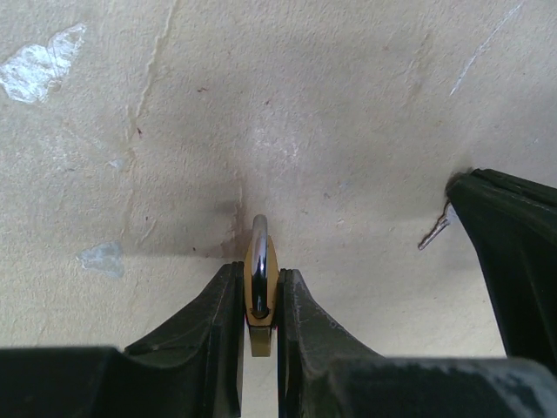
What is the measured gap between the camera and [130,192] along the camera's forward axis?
5.20 inches

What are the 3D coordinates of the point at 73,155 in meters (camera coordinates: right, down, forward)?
(-0.066, -0.017, 0.120)

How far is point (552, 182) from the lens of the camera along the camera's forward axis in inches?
7.16

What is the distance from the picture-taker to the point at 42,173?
0.121m

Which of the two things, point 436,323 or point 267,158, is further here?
point 436,323

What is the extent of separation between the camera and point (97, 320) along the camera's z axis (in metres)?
0.161

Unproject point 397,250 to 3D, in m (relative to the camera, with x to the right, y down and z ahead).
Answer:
(0.058, 0.020, 0.182)

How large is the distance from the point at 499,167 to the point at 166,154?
0.145 metres

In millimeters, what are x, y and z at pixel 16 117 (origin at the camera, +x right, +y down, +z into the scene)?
(-77, -27, 110)

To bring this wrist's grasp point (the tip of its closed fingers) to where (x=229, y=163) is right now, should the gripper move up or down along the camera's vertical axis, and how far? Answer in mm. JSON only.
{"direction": "up", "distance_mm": 42}

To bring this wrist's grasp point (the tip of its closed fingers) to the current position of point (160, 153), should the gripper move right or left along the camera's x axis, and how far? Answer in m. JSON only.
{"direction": "left", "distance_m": 0.034}

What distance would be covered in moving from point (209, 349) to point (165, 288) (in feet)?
0.315

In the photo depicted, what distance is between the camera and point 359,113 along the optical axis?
136 millimetres

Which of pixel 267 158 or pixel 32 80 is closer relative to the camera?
pixel 32 80

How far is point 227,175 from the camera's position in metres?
0.137

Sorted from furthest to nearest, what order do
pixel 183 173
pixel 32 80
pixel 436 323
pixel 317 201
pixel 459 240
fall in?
pixel 436 323 → pixel 459 240 → pixel 317 201 → pixel 183 173 → pixel 32 80

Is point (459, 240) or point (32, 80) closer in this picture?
point (32, 80)

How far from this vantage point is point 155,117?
0.120 meters

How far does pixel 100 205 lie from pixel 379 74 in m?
0.108

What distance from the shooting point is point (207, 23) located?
109 millimetres

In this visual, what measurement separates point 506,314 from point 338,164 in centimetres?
8.8

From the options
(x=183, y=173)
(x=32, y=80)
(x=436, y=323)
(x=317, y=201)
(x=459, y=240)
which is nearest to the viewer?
(x=32, y=80)

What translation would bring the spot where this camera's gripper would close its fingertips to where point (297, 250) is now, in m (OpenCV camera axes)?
(0.014, -0.007, 0.018)

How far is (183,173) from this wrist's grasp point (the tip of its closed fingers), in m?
0.050

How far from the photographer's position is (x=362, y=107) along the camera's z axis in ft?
0.443

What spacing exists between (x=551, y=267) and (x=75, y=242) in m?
0.167

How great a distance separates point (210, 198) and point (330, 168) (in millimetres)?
48
